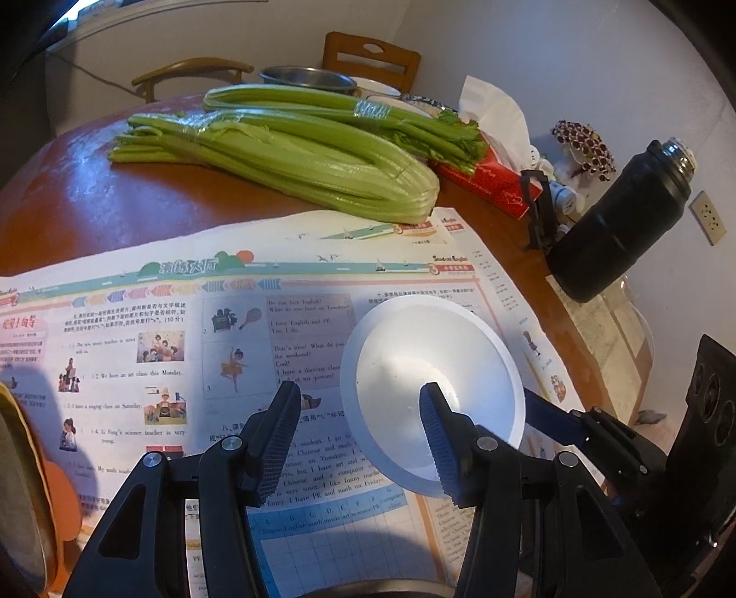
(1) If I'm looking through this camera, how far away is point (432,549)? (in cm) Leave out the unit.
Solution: 13.1
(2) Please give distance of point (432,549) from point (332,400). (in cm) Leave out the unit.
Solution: 12.0
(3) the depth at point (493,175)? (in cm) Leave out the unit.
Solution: 33.5
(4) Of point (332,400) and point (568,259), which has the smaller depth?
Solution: point (332,400)
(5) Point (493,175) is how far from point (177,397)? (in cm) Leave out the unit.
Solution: 43.0
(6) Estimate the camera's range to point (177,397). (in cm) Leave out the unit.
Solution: 13.6
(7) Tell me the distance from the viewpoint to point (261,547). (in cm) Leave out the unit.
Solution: 10.8
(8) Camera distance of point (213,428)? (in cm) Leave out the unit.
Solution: 13.5
